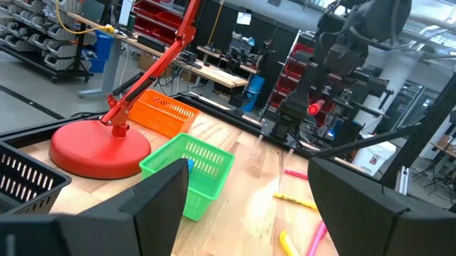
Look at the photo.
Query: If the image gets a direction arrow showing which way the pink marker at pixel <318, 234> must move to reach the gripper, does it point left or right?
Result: left
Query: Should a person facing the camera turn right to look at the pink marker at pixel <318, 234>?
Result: no
